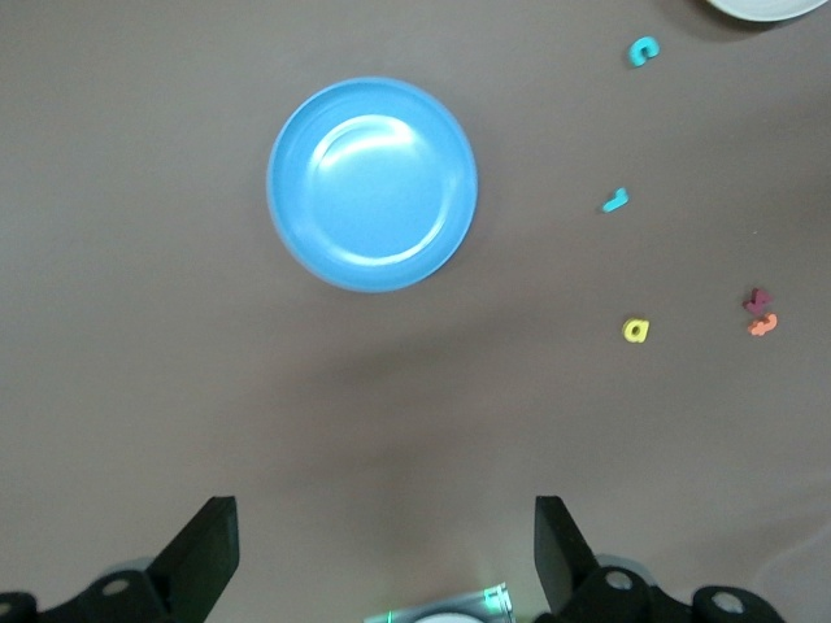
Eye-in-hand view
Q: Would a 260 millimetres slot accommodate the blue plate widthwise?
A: yes
